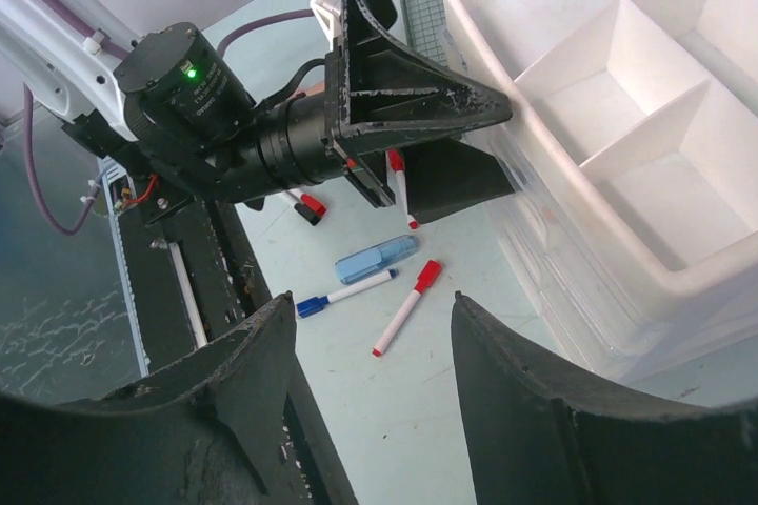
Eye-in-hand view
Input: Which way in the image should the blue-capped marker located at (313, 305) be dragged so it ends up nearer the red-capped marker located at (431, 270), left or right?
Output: right
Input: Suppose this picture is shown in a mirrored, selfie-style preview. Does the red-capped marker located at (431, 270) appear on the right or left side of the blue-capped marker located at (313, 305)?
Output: left
